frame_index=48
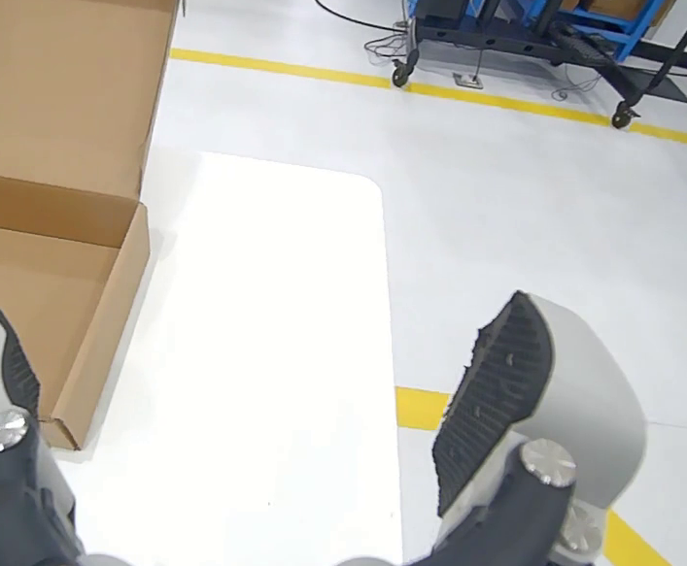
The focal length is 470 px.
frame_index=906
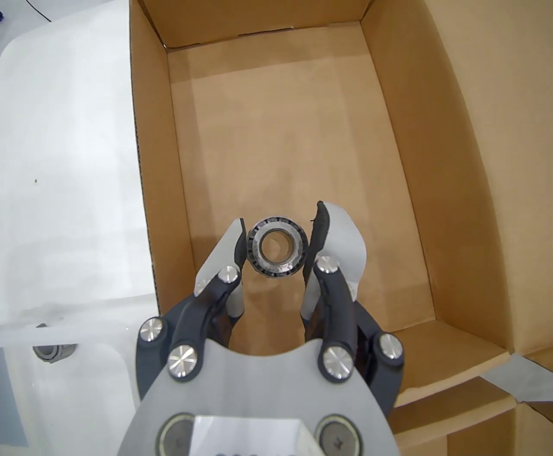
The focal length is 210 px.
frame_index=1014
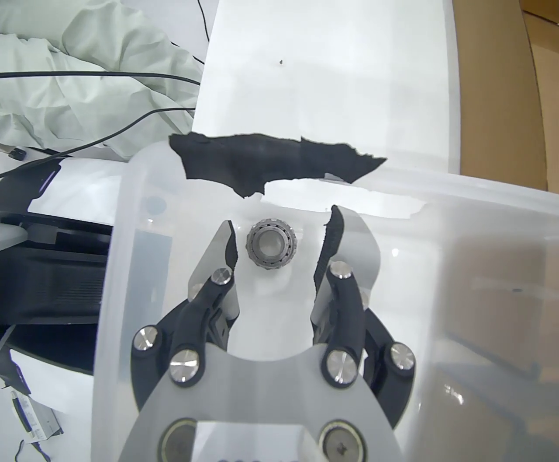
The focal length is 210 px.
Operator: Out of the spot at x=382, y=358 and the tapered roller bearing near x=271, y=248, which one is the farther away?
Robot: The tapered roller bearing near x=271, y=248.
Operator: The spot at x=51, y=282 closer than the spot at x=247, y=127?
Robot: No.
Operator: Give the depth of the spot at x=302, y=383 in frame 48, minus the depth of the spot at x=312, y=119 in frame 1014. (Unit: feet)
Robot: 0.8 feet.
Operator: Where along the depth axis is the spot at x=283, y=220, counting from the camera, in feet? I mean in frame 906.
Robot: Approximately 0.4 feet.
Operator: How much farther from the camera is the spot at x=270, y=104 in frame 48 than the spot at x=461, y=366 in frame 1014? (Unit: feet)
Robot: 5.5 feet.
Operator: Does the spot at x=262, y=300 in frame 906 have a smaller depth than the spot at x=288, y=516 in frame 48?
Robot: Yes.
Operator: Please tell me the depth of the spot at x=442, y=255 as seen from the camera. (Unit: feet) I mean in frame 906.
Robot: Approximately 0.5 feet.
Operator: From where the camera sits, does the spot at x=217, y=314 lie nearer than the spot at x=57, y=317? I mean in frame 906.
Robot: Yes.
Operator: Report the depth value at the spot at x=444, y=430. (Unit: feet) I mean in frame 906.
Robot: Approximately 0.3 feet.
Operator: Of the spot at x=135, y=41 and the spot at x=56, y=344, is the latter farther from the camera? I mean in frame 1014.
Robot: Yes.
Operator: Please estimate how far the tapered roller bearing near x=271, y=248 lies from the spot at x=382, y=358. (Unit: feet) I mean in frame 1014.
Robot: Approximately 0.3 feet.
